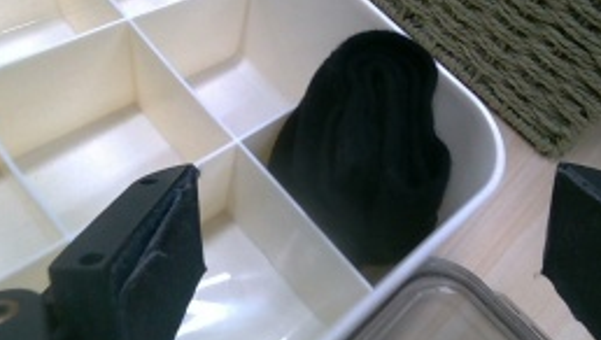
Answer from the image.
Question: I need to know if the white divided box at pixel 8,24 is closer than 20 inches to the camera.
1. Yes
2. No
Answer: 1

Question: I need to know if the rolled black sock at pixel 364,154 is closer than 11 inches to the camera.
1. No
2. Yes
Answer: 2

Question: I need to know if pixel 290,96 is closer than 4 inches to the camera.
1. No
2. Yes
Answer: 1

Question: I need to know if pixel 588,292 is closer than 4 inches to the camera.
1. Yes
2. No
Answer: 1

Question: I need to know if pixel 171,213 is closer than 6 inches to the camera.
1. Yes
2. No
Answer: 1

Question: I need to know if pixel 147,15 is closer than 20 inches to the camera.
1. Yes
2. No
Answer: 1

